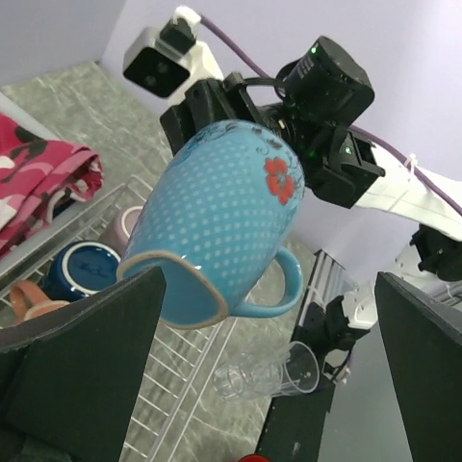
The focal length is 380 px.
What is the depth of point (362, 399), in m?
0.806
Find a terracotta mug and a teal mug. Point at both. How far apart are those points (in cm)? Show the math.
Terracotta mug: at (31, 302), depth ≈ 38.9 cm
Teal mug: at (215, 221), depth ≈ 16.7 cm
Offset in the image plane ≈ 24.5 cm
Depth offset = 38.9 − 16.7 = 22.2 cm
Total distance = √(offset in the image plane² + depth offset²) = √(24.5² + 22.2²) = 33.1 cm
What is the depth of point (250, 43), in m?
0.773
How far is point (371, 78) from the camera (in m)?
0.762
